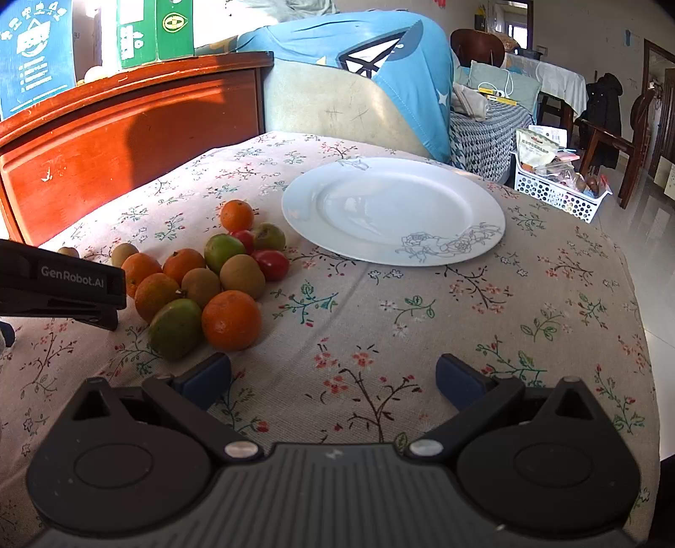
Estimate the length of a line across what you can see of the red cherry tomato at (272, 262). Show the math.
True size ≈ 2.3 cm
Edge pixels: (265, 249), (282, 279)
Apparent size = √((282 − 265)² + (279 − 249)²) = 34 px
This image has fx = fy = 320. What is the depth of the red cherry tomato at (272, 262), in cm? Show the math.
Depth = focal length × true size ÷ apparent size = 320 × 2.3 ÷ 34 = 21.6 cm
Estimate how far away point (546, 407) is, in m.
0.062
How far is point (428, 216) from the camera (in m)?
0.272
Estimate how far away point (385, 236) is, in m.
0.246
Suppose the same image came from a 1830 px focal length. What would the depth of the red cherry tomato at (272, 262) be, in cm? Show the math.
Depth = focal length × true size ÷ apparent size = 1830 × 2.3 ÷ 34 = 123.8 cm
